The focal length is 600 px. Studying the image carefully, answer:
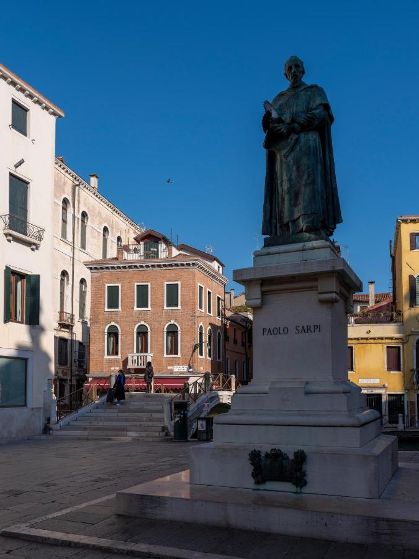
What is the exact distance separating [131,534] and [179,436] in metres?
15.5

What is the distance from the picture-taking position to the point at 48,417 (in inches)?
1008

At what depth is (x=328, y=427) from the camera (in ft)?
21.9

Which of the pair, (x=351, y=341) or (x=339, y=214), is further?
(x=351, y=341)

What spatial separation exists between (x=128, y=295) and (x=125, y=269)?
183 cm

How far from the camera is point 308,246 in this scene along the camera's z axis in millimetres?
7637

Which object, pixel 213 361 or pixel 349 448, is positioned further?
pixel 213 361

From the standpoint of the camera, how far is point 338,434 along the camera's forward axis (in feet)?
21.6

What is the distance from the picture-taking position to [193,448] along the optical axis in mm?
7293

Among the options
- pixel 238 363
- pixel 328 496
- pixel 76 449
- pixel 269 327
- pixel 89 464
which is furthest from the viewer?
pixel 238 363

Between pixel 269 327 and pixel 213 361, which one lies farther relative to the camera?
pixel 213 361

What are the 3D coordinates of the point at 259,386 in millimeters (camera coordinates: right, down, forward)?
(617, 1324, 7465)

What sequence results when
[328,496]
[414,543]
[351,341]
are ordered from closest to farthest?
[414,543] < [328,496] < [351,341]

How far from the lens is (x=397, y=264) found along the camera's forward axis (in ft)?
149

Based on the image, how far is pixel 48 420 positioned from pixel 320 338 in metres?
20.7

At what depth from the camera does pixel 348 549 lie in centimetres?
549

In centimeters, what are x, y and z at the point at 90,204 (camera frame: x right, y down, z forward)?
(-909, -571, 4581)

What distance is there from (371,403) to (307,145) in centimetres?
3706

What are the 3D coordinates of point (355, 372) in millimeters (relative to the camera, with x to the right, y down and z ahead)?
(10402, 6618, 42812)

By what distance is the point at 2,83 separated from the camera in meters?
24.3

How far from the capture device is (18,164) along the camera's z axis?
24891 millimetres

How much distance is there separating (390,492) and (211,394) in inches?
902

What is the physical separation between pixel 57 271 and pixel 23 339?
16.6 m
